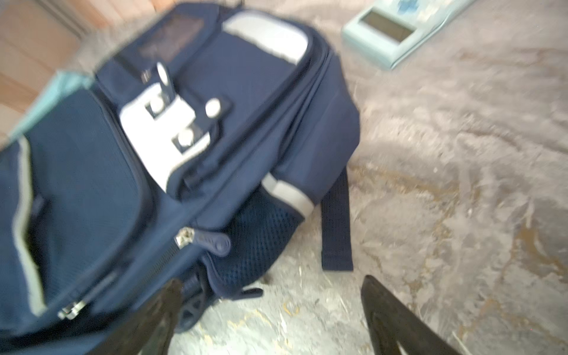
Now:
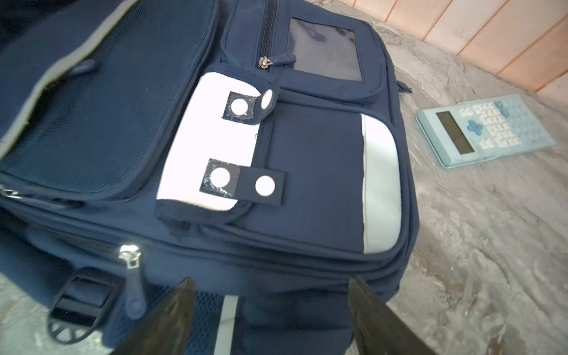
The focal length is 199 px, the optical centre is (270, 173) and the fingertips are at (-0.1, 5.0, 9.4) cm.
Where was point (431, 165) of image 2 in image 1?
[376, 75]
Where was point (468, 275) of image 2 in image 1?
[459, 167]
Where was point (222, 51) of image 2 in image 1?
[115, 101]
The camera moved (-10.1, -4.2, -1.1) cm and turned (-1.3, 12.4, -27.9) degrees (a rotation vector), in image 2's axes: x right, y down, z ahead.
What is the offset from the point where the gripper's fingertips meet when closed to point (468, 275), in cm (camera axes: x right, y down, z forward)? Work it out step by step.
Match in image 1: (459, 167)
Lens distortion: small
Without the rotation = (459, 167) rotated by (1.3, -12.4, 27.9) degrees = (377, 230)
Parallax in x = 377 - 468 = -91 px
Pixels from centre = 377 - 270 = 107 px
Depth = (focal length * move right - pixels from centre * move ahead) / parallax = (199 * (-10.1) - 107 * (-1.1)) / (-91) = (-2009.9 - (-117.7)) / (-91) = -1892.2 / (-91) = 20.8 cm
Right of the camera ~ 20.8 cm
Down from the camera ~ 10.0 cm
From the fingertips = (right, down, depth) - fingertips = (20.8, 10.0, 20.8) - (-0.1, 5.0, 9.4) = (20.9, 5.0, 11.4) cm
Between the fingers? no
